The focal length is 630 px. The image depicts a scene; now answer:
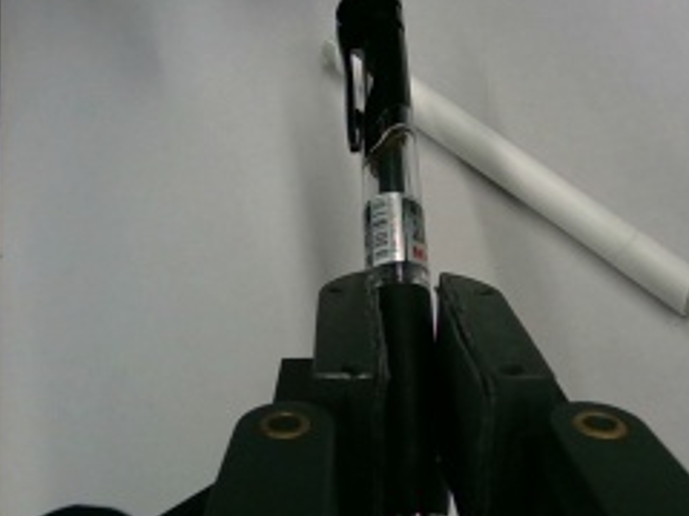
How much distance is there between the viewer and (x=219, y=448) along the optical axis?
0.550ft

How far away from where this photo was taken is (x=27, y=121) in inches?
8.48

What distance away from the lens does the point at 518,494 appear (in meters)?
0.07

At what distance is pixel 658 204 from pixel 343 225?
10.0 cm

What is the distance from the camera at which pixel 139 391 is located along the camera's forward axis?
17.5 centimetres

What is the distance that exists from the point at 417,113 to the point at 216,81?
0.07 meters

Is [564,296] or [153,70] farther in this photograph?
[153,70]

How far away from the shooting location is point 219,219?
19.8 centimetres

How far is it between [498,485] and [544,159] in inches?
6.03

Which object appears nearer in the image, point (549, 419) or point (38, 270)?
point (549, 419)

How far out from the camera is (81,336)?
0.18m

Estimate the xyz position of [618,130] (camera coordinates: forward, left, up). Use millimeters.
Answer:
(209, -92, 43)

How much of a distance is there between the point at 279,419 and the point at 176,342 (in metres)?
0.12

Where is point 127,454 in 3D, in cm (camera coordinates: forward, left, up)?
(16.7, 5.9, -5.3)

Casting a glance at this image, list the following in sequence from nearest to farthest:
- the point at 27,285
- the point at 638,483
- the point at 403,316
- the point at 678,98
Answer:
the point at 638,483, the point at 403,316, the point at 27,285, the point at 678,98

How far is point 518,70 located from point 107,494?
0.19 meters

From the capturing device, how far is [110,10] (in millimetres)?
237

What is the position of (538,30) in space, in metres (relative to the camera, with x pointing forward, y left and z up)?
(0.228, -0.070, 0.083)

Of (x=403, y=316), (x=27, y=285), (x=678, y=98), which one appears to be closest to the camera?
(x=403, y=316)

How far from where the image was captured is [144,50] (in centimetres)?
22.8

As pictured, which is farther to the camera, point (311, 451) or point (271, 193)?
point (271, 193)

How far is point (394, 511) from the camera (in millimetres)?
81

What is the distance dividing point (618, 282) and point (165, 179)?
14.5 cm
